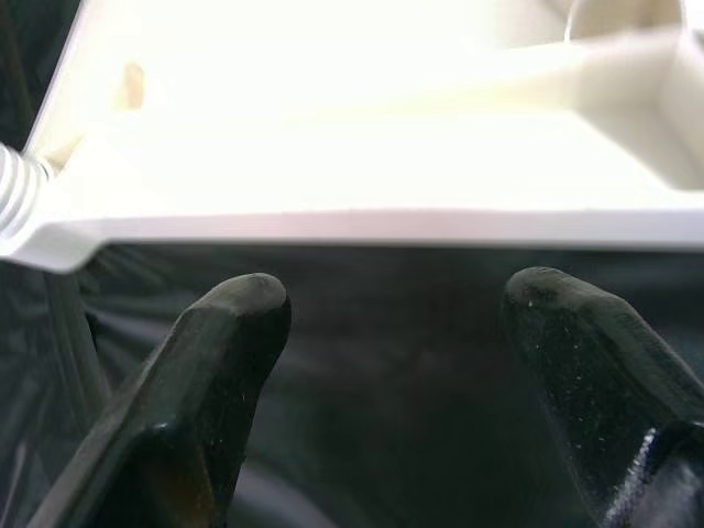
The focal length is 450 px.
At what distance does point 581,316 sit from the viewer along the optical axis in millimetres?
73

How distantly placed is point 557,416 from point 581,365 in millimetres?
14

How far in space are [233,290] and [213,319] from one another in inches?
0.44

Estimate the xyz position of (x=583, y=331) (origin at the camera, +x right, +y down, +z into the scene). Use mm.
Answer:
(36, 11, 71)

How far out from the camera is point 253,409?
3.14 inches

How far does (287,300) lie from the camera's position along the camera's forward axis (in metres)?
0.098

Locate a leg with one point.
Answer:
[17, 202]

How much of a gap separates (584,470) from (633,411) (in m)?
0.017

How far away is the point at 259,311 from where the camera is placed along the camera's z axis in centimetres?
7.9

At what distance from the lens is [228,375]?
6.6 centimetres

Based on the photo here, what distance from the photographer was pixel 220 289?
82 millimetres

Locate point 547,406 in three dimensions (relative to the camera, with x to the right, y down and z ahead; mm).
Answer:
(36, 27, 85)

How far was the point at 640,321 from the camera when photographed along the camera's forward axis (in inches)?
2.75

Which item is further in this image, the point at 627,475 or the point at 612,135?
the point at 612,135

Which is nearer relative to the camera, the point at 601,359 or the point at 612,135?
the point at 601,359

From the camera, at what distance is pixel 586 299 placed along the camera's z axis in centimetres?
7.5
